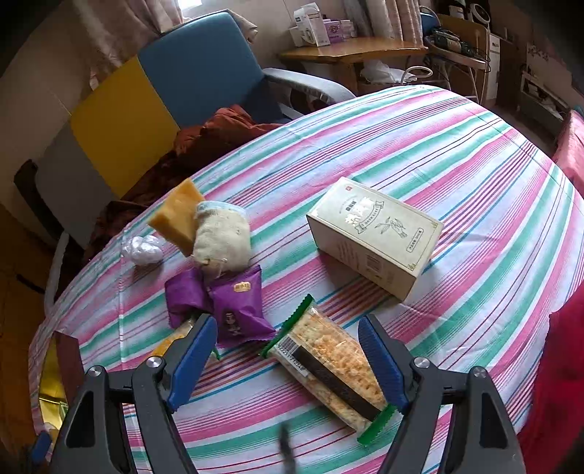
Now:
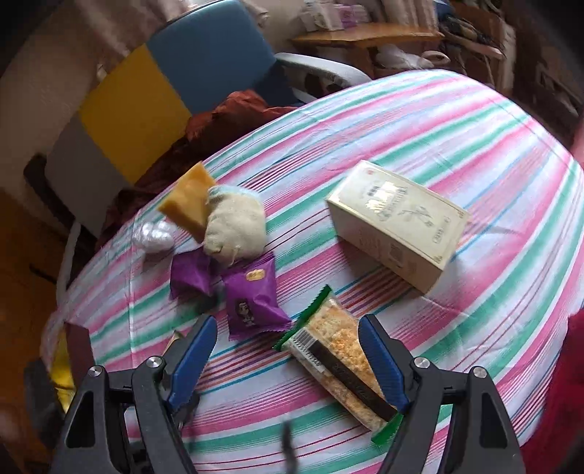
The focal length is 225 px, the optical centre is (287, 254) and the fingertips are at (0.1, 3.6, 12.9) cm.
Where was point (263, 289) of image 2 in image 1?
[249, 301]
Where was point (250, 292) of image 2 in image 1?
[237, 303]
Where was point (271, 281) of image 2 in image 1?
[257, 292]
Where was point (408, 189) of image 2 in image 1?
[384, 203]
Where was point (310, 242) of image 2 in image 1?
[292, 255]
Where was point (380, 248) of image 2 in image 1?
[357, 259]
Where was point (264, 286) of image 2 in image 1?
[250, 297]
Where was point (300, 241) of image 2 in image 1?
[283, 255]
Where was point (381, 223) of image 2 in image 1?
[358, 235]
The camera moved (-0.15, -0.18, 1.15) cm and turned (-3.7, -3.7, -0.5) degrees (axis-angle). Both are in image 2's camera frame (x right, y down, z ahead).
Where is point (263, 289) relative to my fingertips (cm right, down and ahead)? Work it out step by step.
Match in image 1: (249, 301)
Lens distortion: small
Without the rotation = (249, 301) rotated by (3.7, 3.7, 0.5) degrees = (264, 285)
Disparity in y = 285 − 289 = -4 px, too small to triangulate
Depth by eye ≈ 16.9 cm
Right of the camera = (x − centre x) × depth ÷ focal length = (263 − 287) × 16.9 ÷ 225 = -1.8 cm
Down from the camera = (y − centre y) × depth ÷ focal length = (289 − 254) × 16.9 ÷ 225 = 2.6 cm
Offset = (right, down, depth) − fingertips = (-1.8, 2.6, 16.9) − (0.1, 3.6, 12.9) = (-1.9, -1.0, 4.0) cm
Between the fingers? no
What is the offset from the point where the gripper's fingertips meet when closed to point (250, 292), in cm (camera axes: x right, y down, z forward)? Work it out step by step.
Match in image 1: (237, 303)
Lens distortion: small
Without the rotation = (237, 303) rotated by (3.7, 3.7, 0.5) degrees = (252, 287)
Disparity in y = 287 − 292 = -5 px, too small to triangulate
Depth by eye ≈ 16.7 cm
Right of the camera = (x − centre x) × depth ÷ focal length = (250 − 287) × 16.7 ÷ 225 = -2.7 cm
Down from the camera = (y − centre y) × depth ÷ focal length = (292 − 254) × 16.7 ÷ 225 = 2.8 cm
Offset = (right, down, depth) − fingertips = (-2.7, 2.8, 16.7) − (0.1, 3.6, 12.9) = (-2.8, -0.8, 3.8) cm
Between the fingers? no
